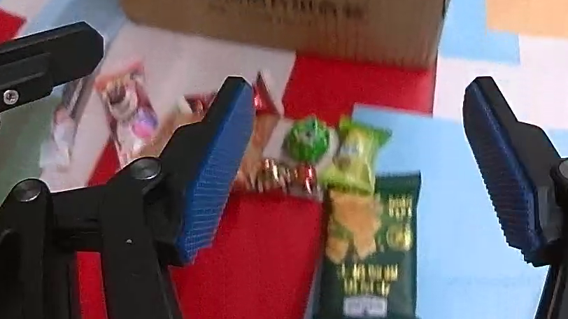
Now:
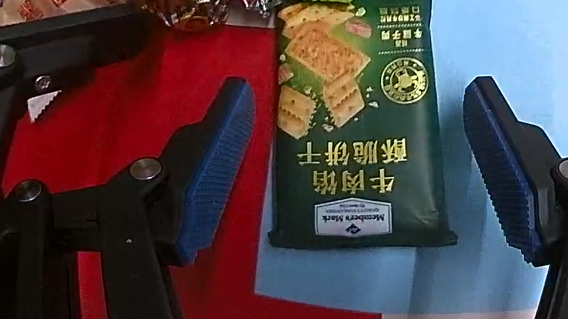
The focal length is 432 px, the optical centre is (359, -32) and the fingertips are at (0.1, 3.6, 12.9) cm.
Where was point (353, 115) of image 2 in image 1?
[370, 253]
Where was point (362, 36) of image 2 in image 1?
[378, 210]
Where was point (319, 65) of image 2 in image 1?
[352, 224]
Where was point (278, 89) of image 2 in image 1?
[326, 235]
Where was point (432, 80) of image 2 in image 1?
[415, 238]
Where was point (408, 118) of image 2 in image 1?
[400, 257]
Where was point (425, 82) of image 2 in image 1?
[411, 239]
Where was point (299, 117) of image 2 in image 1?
[338, 251]
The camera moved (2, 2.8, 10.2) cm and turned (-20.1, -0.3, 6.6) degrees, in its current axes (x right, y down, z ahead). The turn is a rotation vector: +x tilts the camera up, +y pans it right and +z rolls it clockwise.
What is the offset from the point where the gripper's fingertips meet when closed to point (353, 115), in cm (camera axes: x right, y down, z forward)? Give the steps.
In image 1: (370, 253)
Lens distortion: too large to triangulate
Depth by eye ~ 11.6 cm
Right of the camera ~ -0.1 cm
Down from the camera ~ 4.1 cm
Offset = (right, down, depth) - fingertips = (-0.1, 4.1, 11.6) - (0.1, 3.6, 12.9) = (-0.2, 0.5, -1.3) cm
Is that point where the fingertips would close? yes
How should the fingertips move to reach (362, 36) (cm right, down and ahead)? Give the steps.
In image 1: (378, 210)
Lens distortion: too large to triangulate
Depth by eye ~ 12.8 cm
Right of the camera = (x - centre x) * depth / focal length = (362 - 359) * 12.8 / 432 = 0.1 cm
Down from the camera = (y - centre y) * depth / focal length = (36 - (-32)) * 12.8 / 432 = 2.0 cm
Offset = (right, down, depth) - fingertips = (0.1, 2.0, 12.8) - (0.1, 3.6, 12.9) = (0.0, -1.6, -0.1) cm
Is that point where the fingertips would close? maybe
